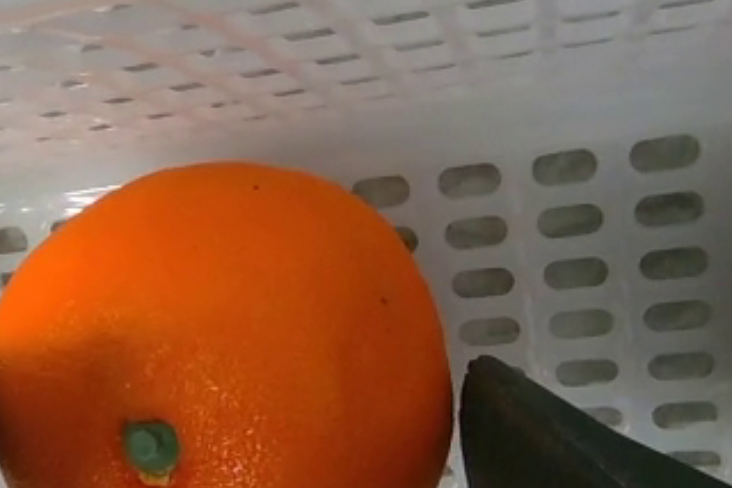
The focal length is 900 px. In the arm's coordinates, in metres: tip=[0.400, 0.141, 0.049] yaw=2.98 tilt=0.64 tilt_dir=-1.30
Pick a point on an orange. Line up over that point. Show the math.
Orange: at (218, 372)
Spot straight below the gripper: (216, 374)
Error right in the image: about 0.011 m
Error up in the image: about 0.014 m
Image right, in the arm's axes = (cos(yaw), sin(yaw)) = (cos(2.98), sin(2.98)) = (-0.987, 0.161)
Image up, in the arm's axes = (-sin(yaw), cos(yaw)) = (-0.161, -0.987)
Move = error right * image right + error up * image up = 0.011 * (-0.987, 0.161) + 0.014 * (-0.161, -0.987) = (-0.013, -0.012) m
Goal = tip + move = (0.400, 0.141) + (-0.013, -0.012) = (0.387, 0.129) m
Length of the move = sqrt((-0.013)^2 + (-0.012)^2) = 0.018 m
Lined up before moving (within 0.02 m)? 0.018 < 0.02, so yes
